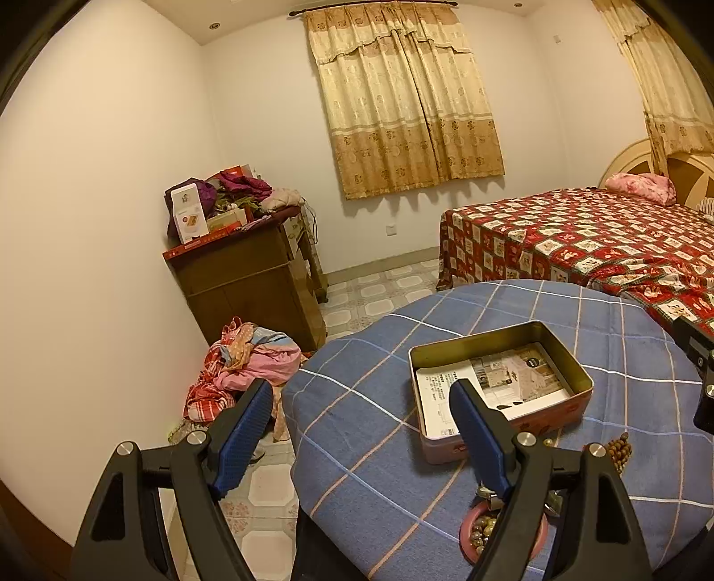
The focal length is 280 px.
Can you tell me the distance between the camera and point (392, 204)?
2.247 m

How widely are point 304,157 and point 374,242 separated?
97.1 cm

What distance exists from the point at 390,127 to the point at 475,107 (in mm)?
840

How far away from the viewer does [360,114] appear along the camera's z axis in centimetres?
181.9

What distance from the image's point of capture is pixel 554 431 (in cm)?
22.3

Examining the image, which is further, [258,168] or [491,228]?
[258,168]

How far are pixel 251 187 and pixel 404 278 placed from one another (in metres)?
1.380

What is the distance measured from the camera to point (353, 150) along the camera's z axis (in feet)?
6.404

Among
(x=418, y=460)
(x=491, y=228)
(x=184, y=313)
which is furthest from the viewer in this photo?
(x=184, y=313)

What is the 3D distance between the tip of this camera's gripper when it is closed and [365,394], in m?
0.236

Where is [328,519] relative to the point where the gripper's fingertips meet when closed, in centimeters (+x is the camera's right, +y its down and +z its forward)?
(-3.0, 16.5, 7.2)

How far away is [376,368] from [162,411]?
93.1 cm

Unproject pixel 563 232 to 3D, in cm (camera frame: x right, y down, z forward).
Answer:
(69.3, -25.8, 72.1)

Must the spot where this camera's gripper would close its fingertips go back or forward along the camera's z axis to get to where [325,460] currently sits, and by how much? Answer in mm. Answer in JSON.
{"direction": "forward", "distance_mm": 138}

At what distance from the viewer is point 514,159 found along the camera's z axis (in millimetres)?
2079

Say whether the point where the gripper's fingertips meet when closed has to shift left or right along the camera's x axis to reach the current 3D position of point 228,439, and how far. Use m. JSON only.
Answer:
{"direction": "left", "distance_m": 0.042}

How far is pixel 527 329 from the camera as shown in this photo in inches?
13.52

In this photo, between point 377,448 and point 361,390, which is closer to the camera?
point 377,448

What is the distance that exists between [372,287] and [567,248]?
1685 millimetres

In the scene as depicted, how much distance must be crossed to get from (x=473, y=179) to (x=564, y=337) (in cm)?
232.2

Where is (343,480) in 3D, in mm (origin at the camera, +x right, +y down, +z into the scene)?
(-16, 175, 240)

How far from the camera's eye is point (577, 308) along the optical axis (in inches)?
15.01

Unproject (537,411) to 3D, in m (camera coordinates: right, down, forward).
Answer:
(0.171, 0.100, 0.211)

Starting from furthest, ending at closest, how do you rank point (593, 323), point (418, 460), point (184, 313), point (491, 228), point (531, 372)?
point (184, 313) > point (491, 228) > point (593, 323) > point (531, 372) > point (418, 460)

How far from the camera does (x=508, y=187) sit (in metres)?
2.211

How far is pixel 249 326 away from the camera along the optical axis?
1222mm
